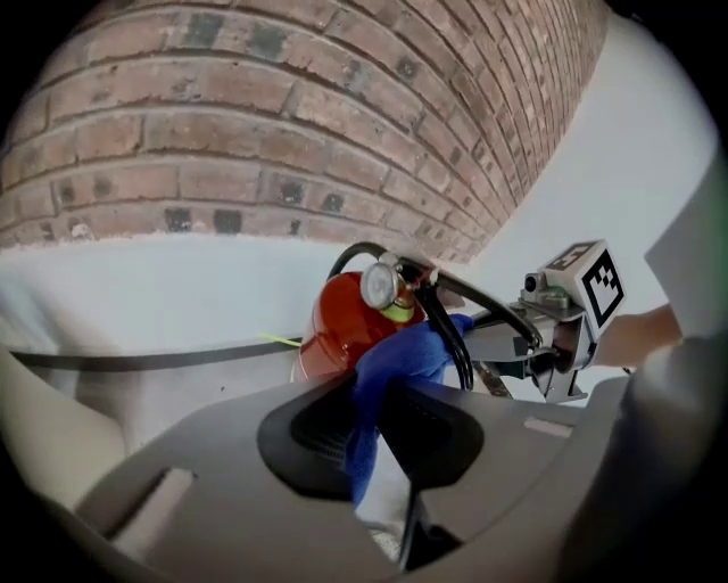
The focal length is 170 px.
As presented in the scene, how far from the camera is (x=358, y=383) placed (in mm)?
92

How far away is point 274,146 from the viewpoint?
0.564 ft

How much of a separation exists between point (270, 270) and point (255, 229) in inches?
3.26

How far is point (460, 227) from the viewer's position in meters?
0.507

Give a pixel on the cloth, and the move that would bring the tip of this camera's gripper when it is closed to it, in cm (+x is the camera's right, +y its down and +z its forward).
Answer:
[402, 355], offset (1.7, -1.2, -0.9)

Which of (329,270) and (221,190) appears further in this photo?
(329,270)

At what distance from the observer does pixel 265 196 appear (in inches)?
8.54

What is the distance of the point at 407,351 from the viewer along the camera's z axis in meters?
0.103

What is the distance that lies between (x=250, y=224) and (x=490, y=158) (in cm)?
57.8

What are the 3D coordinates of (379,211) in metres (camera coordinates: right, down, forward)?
(0.036, -0.158, 0.332)

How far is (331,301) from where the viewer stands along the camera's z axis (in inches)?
6.04

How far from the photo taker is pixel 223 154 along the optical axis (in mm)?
147

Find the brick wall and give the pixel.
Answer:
(284, 115)

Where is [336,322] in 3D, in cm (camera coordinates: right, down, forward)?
(-2.1, 2.9, 14.1)

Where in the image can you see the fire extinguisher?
[336, 334]

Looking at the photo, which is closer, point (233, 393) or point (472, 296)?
point (472, 296)

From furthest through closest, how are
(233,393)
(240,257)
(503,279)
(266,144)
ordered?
1. (503,279)
2. (233,393)
3. (240,257)
4. (266,144)

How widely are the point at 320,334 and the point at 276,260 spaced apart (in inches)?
8.50

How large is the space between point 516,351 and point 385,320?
0.395 feet

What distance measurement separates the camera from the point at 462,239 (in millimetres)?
577
